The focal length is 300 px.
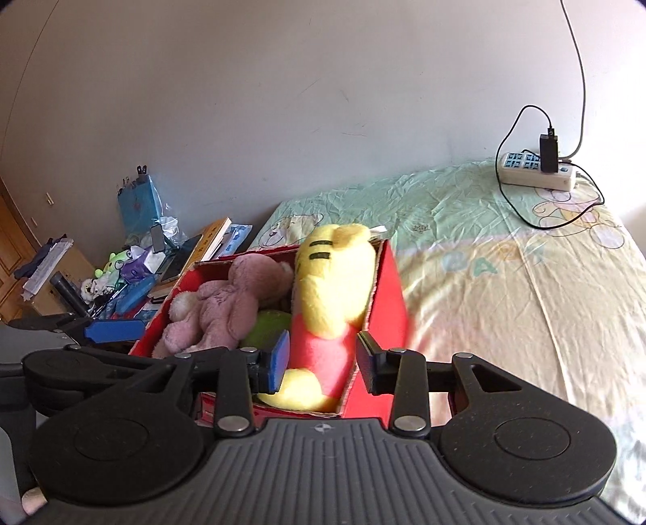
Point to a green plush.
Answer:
(266, 327)

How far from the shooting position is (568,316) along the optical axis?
26.7 cm

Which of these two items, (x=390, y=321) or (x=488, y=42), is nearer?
(x=390, y=321)

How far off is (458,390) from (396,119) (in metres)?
0.657

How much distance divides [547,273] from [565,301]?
0.179 feet

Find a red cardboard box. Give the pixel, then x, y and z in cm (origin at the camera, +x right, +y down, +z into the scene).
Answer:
(388, 299), at (6.1, 3.6, 28.3)

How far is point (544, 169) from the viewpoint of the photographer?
1.413 feet

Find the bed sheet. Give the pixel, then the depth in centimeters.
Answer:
(505, 291), 33.9 centimeters

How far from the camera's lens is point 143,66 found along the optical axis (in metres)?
0.620

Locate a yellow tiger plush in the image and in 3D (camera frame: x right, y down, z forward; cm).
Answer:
(335, 283), at (0.8, 1.6, 22.1)

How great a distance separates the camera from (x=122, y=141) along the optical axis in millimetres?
811

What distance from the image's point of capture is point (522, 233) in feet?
1.308

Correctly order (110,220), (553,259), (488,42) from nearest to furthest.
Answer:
1. (553,259)
2. (488,42)
3. (110,220)

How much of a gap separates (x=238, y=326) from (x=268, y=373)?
7.52 inches

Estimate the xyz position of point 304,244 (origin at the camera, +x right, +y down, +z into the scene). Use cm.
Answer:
(-1.7, -1.4, 25.0)

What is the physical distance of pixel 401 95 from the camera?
573mm

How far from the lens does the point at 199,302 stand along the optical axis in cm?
31.6

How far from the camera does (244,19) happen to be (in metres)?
0.510

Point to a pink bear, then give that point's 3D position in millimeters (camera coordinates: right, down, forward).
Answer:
(225, 303), at (-100, 42, 290)

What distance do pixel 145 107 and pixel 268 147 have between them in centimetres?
44.1

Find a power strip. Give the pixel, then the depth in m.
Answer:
[537,170], 0.451 m

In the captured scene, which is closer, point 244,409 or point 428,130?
point 244,409

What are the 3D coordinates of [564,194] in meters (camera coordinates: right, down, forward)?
(0.448, -0.126, 0.418)
